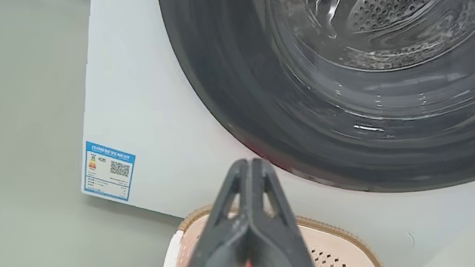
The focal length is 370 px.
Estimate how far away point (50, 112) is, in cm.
68.1
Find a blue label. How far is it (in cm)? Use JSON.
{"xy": [109, 169], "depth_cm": 55.7}
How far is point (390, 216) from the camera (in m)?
0.553
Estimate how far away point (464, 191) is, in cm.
50.1
